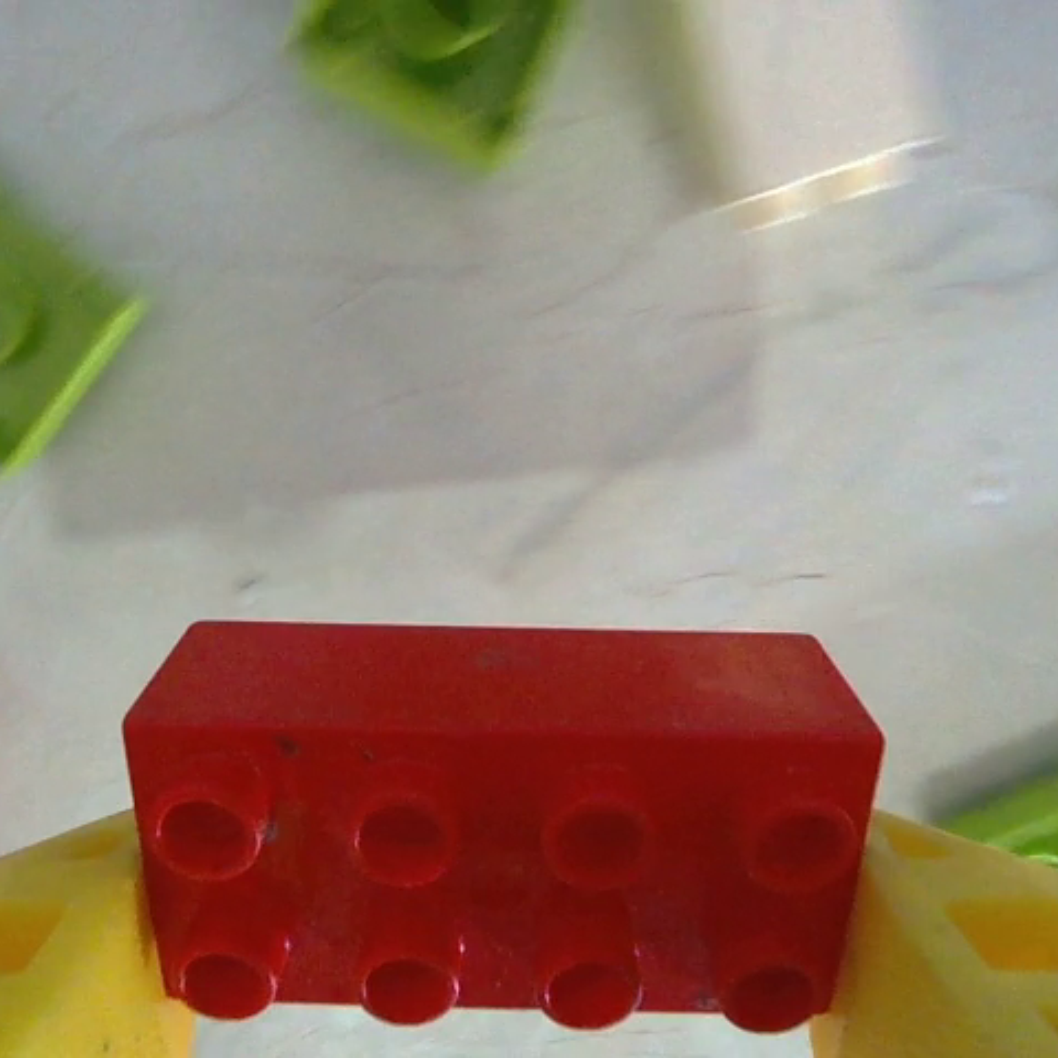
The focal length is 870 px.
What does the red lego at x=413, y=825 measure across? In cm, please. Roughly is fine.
roughly 4 centimeters
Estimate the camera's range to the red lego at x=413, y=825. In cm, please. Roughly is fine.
Depth: 7 centimeters.
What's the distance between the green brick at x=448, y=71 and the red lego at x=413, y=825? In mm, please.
My estimate is 93 millimeters.
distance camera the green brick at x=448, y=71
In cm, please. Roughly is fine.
It's 11 centimeters away.
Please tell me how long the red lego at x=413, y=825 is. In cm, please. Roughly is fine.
I'd put the red lego at x=413, y=825 at 6 centimeters.
